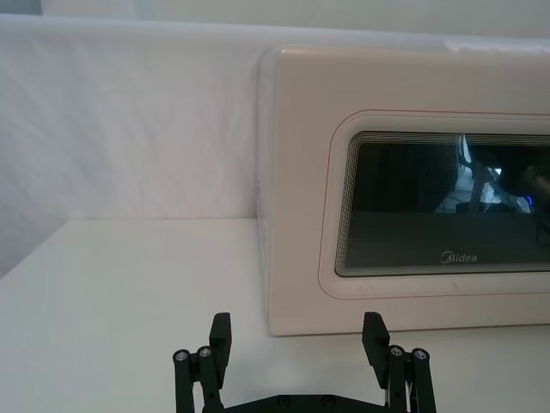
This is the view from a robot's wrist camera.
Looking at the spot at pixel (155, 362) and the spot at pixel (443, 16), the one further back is the spot at pixel (443, 16).
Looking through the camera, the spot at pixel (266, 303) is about 309 millimeters away.
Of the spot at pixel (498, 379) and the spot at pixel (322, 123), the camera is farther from the spot at pixel (498, 379).
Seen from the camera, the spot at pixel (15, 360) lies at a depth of 286 millimeters.
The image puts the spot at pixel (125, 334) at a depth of 320 millimeters.
